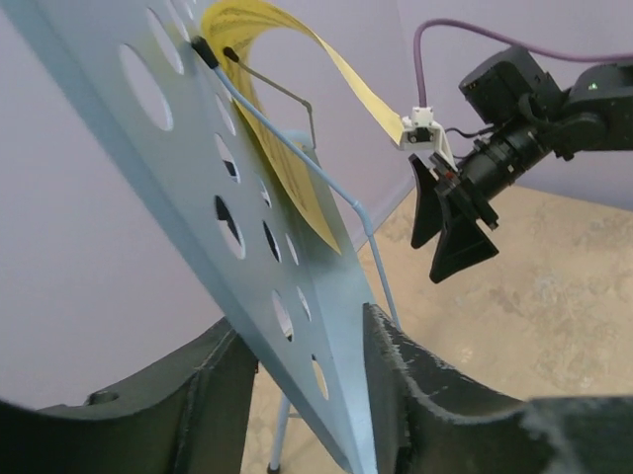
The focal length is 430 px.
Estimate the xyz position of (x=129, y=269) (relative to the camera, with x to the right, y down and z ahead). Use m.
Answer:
(-0.268, 0.046, 0.615)

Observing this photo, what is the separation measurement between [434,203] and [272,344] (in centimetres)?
44.8

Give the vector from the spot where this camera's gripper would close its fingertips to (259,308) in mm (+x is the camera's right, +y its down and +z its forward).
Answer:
(-13, -6, -29)

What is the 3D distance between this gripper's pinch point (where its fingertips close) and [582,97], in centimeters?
36.4

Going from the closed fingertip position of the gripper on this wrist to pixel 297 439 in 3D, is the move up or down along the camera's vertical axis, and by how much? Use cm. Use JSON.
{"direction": "down", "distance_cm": 29.7}

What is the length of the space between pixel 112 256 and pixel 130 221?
5.3 cm

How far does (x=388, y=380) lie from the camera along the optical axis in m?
0.09

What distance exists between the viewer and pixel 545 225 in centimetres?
80.6

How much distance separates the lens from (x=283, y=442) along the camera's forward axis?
674 mm

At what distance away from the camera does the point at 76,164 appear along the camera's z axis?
0.53 meters

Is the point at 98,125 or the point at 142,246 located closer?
the point at 98,125

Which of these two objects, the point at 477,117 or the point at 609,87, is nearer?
the point at 609,87

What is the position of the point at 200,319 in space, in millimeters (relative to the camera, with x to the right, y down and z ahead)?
(-197, 140, 727)

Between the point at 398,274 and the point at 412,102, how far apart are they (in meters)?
0.41

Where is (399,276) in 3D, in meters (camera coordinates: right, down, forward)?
(0.164, 0.078, 0.838)

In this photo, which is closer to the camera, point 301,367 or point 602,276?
point 301,367

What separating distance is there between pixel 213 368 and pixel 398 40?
36.52 inches

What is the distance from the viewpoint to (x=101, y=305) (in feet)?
1.97

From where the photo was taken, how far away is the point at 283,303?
0.16 metres

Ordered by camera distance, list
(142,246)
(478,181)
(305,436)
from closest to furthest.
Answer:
(478,181)
(142,246)
(305,436)

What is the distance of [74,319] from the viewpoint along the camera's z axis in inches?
22.83

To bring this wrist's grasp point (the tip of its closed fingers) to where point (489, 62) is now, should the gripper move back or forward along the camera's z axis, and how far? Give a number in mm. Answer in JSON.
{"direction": "forward", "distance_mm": 269}

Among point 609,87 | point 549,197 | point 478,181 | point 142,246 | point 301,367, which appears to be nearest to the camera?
point 301,367

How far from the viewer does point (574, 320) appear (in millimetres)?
659

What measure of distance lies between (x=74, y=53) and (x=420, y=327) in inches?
28.79

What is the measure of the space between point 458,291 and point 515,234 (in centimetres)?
17.5

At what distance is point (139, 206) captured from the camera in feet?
1.97
